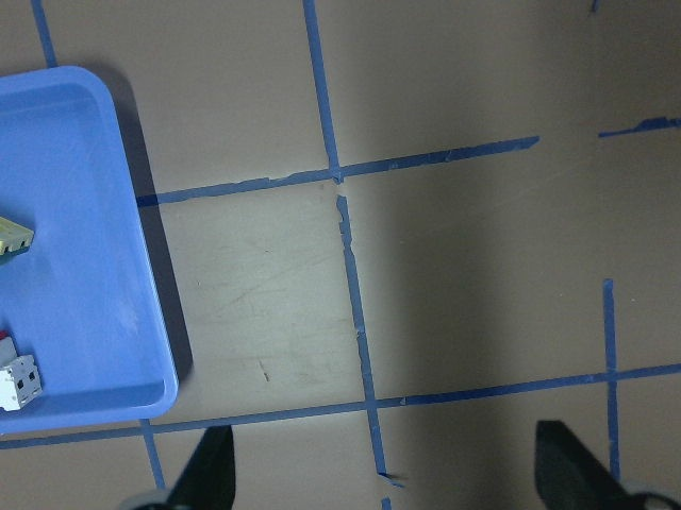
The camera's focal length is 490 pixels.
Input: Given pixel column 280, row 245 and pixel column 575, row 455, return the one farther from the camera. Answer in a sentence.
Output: The more distant is pixel column 280, row 245.
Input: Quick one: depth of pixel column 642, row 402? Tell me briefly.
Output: About 19.4 inches from the camera.
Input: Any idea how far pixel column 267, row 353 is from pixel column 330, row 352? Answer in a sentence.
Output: I get 2.5 inches.
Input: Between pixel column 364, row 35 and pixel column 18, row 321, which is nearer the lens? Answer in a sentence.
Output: Pixel column 364, row 35 is the nearer one.
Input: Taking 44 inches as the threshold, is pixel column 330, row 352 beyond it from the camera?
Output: no
